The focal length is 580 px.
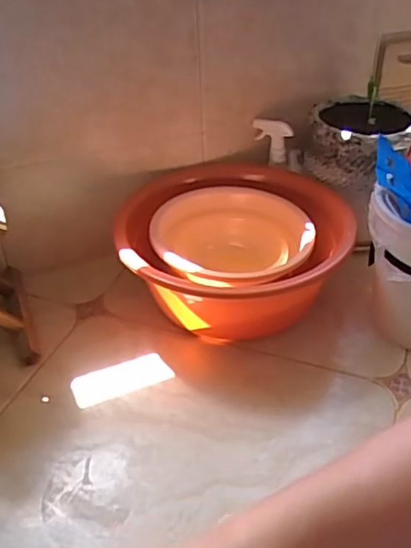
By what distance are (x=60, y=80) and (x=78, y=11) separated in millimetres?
129

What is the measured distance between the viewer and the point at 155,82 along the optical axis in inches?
45.26

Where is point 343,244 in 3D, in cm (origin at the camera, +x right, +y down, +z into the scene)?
(26.0, -5.7, 107.3)

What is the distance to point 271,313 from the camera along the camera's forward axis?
3.332ft

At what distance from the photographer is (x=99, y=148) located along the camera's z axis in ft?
3.84

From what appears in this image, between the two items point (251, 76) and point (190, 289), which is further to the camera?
point (251, 76)

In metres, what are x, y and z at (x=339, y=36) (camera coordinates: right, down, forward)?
(0.301, -0.537, 1.268)

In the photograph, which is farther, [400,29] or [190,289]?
[400,29]

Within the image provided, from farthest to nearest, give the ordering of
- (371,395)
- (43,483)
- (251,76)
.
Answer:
(251,76), (371,395), (43,483)

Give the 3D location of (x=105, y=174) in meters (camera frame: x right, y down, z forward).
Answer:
(-0.203, -0.206, 1.204)

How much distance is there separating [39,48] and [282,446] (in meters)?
0.80

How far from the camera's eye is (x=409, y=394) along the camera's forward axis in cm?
97.4

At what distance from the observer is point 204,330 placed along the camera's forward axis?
1082 millimetres

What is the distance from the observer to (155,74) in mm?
1141

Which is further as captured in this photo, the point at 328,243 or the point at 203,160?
the point at 203,160

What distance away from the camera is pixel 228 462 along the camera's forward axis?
0.90 metres

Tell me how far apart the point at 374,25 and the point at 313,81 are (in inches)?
7.29

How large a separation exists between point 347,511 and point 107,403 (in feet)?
2.55

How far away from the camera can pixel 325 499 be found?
25.6 cm

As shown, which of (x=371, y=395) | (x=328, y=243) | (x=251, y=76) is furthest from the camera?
(x=251, y=76)

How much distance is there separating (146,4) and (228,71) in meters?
0.23

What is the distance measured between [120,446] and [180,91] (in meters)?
0.69

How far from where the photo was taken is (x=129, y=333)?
1.12 meters
